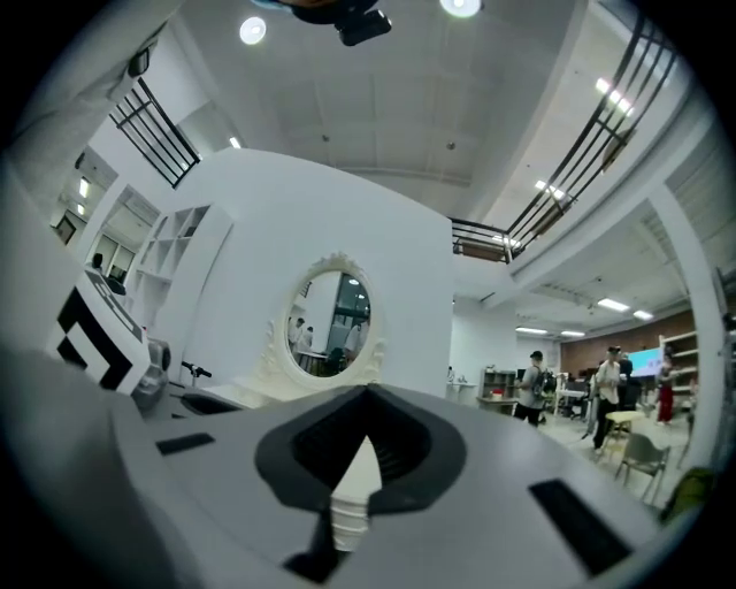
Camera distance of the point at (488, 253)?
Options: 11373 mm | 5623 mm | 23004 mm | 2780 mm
2780 mm
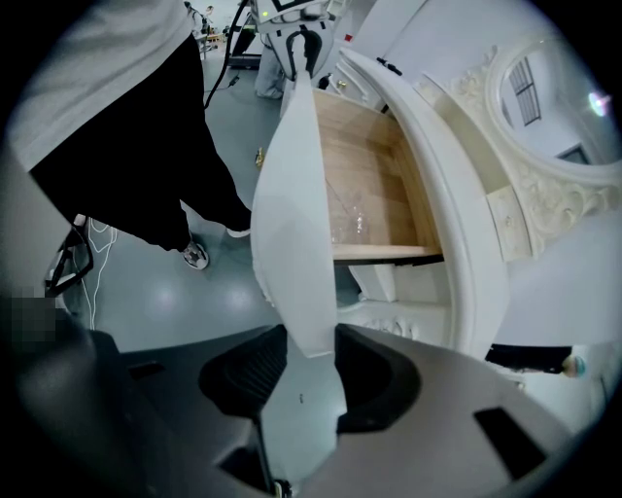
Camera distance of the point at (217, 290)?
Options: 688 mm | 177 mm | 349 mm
688 mm
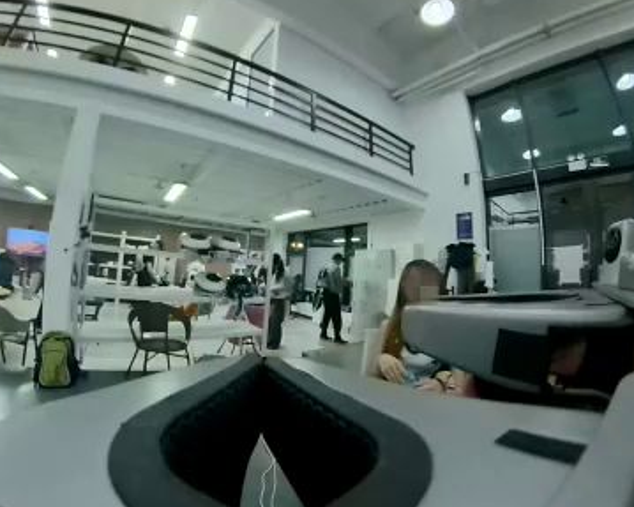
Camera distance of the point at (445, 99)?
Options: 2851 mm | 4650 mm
4650 mm
